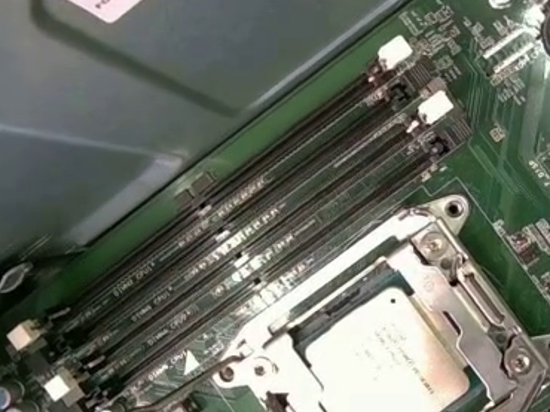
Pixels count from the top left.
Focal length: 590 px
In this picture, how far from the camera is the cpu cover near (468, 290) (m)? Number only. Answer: 0.180
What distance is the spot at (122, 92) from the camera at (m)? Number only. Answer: 0.125
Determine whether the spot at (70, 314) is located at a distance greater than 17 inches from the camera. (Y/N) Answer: N
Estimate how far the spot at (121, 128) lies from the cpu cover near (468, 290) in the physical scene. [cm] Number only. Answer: 11.3
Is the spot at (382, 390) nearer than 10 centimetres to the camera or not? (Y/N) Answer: N
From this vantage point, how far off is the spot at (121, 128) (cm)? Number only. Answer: 14.2
